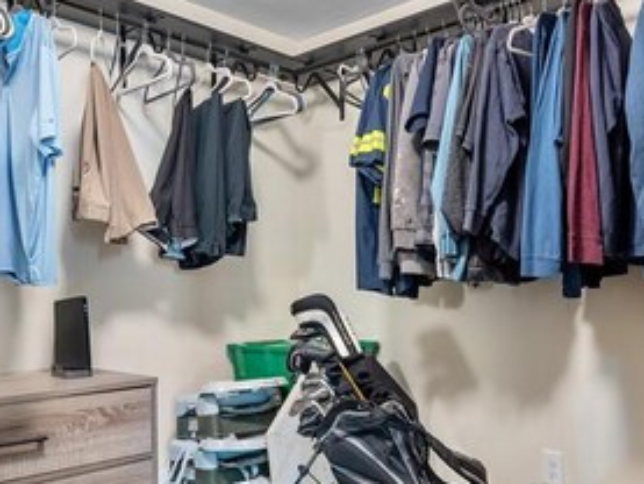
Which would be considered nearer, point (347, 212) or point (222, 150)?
point (222, 150)

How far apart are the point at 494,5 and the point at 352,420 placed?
4.75ft

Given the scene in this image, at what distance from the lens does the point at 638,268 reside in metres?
2.04

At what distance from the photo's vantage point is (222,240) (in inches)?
96.2

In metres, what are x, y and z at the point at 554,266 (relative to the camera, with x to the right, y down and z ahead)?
(0.62, 0.07, 1.72)

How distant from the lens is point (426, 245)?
2.06m

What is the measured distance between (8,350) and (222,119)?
107 centimetres

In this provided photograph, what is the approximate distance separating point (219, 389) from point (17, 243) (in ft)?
2.75

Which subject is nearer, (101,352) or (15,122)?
(15,122)

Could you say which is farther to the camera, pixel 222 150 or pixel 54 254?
pixel 222 150

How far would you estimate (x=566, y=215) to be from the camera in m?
1.74

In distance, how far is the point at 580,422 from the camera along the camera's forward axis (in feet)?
7.18

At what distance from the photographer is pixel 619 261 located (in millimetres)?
1782

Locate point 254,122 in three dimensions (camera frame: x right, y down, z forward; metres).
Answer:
(-0.27, -0.50, 2.93)

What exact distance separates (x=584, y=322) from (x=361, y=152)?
3.16 ft

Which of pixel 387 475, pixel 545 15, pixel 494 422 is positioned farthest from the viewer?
pixel 494 422

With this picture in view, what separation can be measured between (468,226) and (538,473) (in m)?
1.04

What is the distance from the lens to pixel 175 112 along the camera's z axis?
97.7 inches

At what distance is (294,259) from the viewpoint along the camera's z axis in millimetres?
3105

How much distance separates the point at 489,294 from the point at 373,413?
0.98 meters

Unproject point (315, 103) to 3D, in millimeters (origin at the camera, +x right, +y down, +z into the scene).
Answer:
(-17, -623, 3150)

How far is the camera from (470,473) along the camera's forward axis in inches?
65.2

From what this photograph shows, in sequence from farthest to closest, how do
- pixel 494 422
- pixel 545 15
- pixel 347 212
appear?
1. pixel 347 212
2. pixel 494 422
3. pixel 545 15
